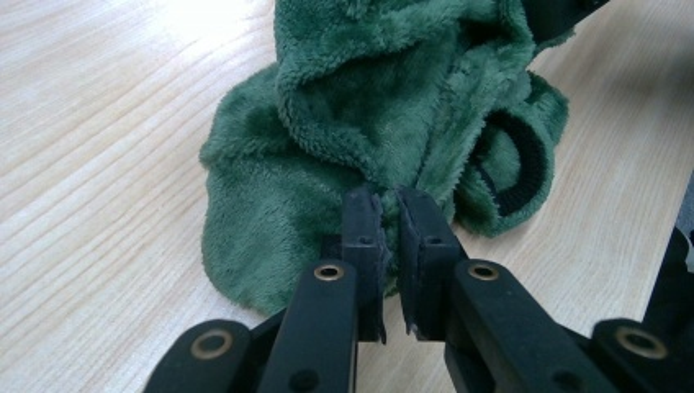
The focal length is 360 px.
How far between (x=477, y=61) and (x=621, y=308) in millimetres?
123

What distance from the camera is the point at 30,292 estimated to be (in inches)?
5.49

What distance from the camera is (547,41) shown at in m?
0.142

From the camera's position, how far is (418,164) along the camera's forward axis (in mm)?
121

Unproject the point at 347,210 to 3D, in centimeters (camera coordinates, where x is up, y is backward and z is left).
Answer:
(-0.3, -8.7, 0.0)

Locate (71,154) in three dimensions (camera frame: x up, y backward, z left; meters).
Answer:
(0.020, -0.168, 0.132)

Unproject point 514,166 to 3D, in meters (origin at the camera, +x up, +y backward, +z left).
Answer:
(0.013, -0.153, -0.072)

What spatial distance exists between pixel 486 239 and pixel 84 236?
177 mm

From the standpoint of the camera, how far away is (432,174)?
11.8 centimetres

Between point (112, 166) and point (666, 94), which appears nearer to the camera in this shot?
point (112, 166)

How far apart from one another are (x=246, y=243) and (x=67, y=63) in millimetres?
163

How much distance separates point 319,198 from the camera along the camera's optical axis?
0.109 metres

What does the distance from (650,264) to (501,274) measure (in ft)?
0.483

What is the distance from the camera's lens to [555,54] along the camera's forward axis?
222 millimetres

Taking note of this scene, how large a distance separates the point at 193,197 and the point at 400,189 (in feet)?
0.353

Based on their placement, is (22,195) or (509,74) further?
(22,195)

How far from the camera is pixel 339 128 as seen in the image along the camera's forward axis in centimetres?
12.2

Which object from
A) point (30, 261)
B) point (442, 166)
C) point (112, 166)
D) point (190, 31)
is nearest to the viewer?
point (442, 166)

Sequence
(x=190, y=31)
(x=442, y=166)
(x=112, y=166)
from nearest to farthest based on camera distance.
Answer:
(x=442, y=166)
(x=112, y=166)
(x=190, y=31)

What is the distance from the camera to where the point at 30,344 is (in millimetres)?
131

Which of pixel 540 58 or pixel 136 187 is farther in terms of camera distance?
pixel 540 58

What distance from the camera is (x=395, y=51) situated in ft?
0.412

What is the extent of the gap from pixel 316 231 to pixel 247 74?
0.424 ft
